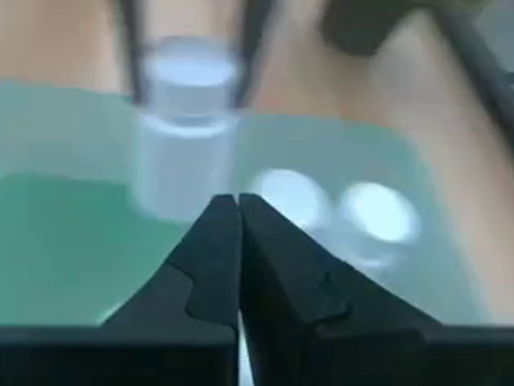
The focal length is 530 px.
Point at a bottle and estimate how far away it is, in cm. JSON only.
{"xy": [186, 116], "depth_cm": 19.1}
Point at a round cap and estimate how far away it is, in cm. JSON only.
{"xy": [192, 64], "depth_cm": 19.3}
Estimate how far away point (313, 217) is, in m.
0.253
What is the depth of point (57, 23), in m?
0.420
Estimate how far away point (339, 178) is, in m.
0.334
